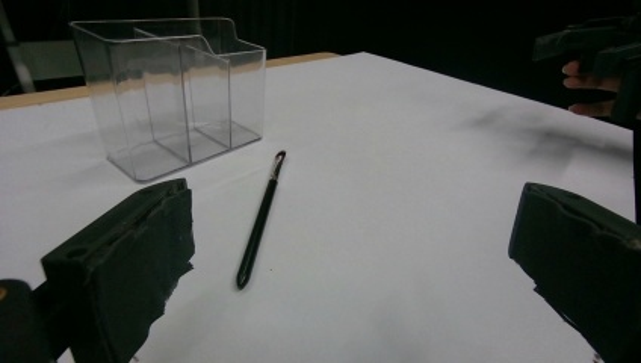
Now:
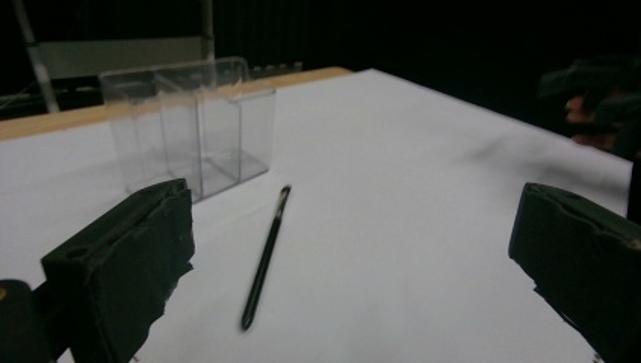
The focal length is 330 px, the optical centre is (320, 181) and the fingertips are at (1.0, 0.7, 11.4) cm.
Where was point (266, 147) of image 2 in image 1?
[258, 118]
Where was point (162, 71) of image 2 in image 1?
[142, 25]
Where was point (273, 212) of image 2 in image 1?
[269, 175]
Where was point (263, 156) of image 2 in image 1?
[255, 126]
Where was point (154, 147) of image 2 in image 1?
[139, 119]
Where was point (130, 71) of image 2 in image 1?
[107, 22]
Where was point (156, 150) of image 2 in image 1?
[140, 121]
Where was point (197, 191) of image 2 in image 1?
[185, 158]
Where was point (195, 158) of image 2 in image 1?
[183, 127]
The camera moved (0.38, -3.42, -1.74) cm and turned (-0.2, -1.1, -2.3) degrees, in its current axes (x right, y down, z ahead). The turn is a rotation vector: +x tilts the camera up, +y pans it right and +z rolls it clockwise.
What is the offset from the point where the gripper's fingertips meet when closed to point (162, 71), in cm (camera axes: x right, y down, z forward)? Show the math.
Match in image 1: (142, 25)
Lens distortion: small
With the camera's turn undone = (142, 25) rotated by (0.2, 1.1, 2.3) degrees = (156, 18)
Shift in y = 18 - 71 = -53 px
Pixels from centre = 18 - 181 = -163 px
Depth = (focal length * move down - pixels from centre * move ahead) / shift = (330 * (-3.42) - (-163) * (-1.74)) / (-53) = (-1128.6 - 283.62) / (-53) = -1412.22 / (-53) = 26.6 cm
Right of the camera ≈ -12.9 cm
Down from the camera ≈ -9.0 cm
Offset = (right, down, depth) - fingertips = (-12.9, -9.0, 26.6) - (1.0, 0.7, 11.4) = (-13.9, -9.7, 15.2) cm
Between the fingers? no
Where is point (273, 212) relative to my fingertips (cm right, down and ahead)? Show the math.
Match in image 1: (269, 175)
Lens distortion: small
With the camera's turn undone = (269, 175) rotated by (0.2, 1.1, 2.3) degrees = (276, 172)
Shift in y = 172 - 212 = -40 px
Pixels from centre = 172 - 181 = -9 px
Depth = (focal length * move down - pixels from centre * move ahead) / shift = (330 * (-3.42) - (-9) * (-1.74)) / (-40) = (-1128.6 - 15.66) / (-40) = -1144.26 / (-40) = 28.6 cm
Right of the camera = (x - centre x) * depth / focal length = (273 - 320) * 28.6 / 330 = -4.1 cm
Down from the camera = (y - centre y) * depth / focal length = (212 - 181) * 28.6 / 330 = 2.7 cm
Offset = (right, down, depth) - fingertips = (-4.1, 2.7, 28.6) - (1.0, 0.7, 11.4) = (-5.1, 2.0, 17.2) cm
Between the fingers? no
